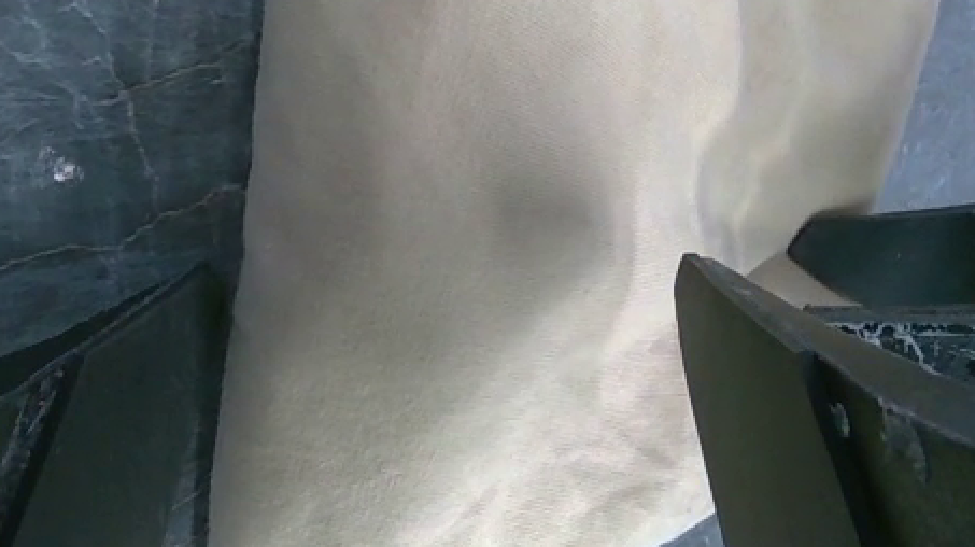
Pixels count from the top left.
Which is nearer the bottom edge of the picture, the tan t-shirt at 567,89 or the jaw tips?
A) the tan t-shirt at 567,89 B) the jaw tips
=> B
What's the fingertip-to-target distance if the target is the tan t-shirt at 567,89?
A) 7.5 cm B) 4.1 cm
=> B
